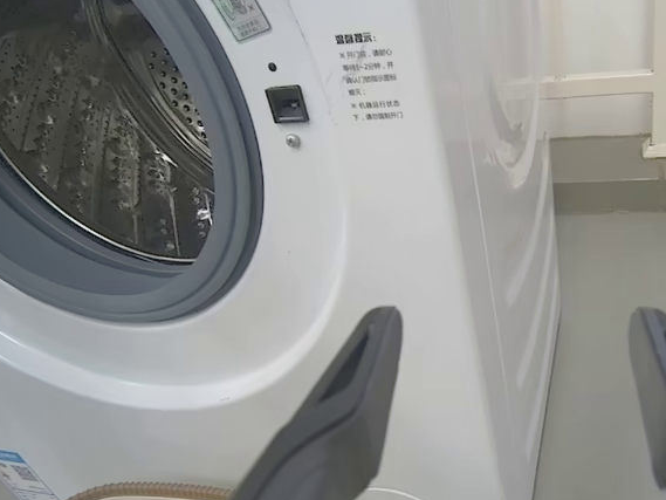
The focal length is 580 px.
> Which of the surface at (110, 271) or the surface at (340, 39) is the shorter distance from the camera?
surface at (340, 39)
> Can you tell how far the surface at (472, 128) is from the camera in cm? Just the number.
35
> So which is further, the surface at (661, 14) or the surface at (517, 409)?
surface at (661, 14)
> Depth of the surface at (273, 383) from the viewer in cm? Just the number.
47
